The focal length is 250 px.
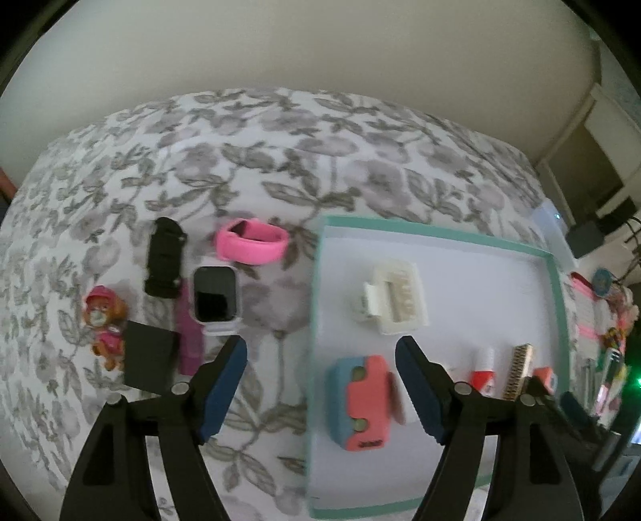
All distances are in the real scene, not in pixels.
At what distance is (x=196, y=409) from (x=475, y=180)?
0.368 metres

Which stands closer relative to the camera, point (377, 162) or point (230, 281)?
point (230, 281)

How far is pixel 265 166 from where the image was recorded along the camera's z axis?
0.798 ft

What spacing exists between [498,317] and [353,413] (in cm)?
17.6

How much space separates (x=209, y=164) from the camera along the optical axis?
242 millimetres

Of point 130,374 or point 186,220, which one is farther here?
point 186,220

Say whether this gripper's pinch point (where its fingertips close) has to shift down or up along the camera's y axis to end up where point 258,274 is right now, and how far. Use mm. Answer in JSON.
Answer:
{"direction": "up", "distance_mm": 36}

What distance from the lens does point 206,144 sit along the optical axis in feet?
0.838

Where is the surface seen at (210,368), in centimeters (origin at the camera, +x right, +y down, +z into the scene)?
(-4.0, 3.5, 8.1)

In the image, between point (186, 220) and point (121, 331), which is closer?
point (121, 331)

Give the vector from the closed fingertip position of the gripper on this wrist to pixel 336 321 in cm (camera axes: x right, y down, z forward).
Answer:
(1.3, 0.1, 6.0)

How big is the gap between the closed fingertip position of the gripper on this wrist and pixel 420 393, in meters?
0.064

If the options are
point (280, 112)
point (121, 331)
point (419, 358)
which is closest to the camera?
point (419, 358)

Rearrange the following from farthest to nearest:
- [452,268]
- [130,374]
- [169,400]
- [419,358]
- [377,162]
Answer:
[377,162] > [452,268] > [130,374] > [419,358] > [169,400]

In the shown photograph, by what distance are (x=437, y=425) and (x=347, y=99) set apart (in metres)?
0.408

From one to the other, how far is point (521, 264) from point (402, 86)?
1.137ft

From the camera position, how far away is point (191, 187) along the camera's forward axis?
23.0 cm

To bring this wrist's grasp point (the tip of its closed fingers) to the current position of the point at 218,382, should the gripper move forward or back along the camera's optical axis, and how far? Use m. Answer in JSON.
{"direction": "back", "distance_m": 0.055}

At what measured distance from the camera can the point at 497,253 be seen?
22.1 cm

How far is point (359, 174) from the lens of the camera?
24.4 cm

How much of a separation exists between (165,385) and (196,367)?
30mm

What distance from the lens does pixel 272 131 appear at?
10.59 inches

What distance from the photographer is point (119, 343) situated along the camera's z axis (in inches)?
5.93

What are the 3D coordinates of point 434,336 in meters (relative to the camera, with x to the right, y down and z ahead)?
(0.098, 0.052, 0.190)

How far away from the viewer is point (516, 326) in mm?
198

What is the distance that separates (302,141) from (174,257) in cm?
19.6

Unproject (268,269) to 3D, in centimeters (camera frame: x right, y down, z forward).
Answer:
(-4.3, -0.6, 20.5)
